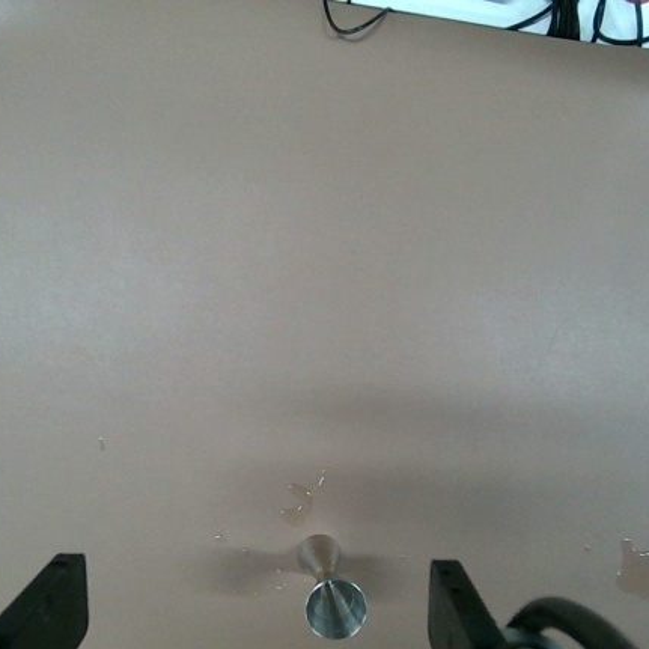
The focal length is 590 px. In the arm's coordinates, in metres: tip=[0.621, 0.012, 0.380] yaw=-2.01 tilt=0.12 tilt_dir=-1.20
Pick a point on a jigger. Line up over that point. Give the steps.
Jigger: pixel (336, 603)
Where the gripper would land: (250, 434)
Gap right in the picture ≈ 0.065 m
Gap up in the picture ≈ -0.125 m
Picture right, in the arm's axes = (cos(yaw), sin(yaw)) = (cos(-2.01), sin(-2.01)) = (-0.425, -0.905)
Picture up, in the arm's axes = (-sin(yaw), cos(yaw)) = (0.905, -0.425)
Move = gap right × picture right + gap up × picture up = 0.065 × (-0.425, -0.905) + (-0.125) × (0.905, -0.425) = (-0.141, -0.006) m
Target = tip + move = (0.621, 0.012) + (-0.141, -0.006) = (0.480, 0.006) m
Length of the move = √((-0.141)² + (-0.006)²) = 0.141 m
Lined up before the move (within 0.02 m)? 0.141 ≥ 0.02, so no
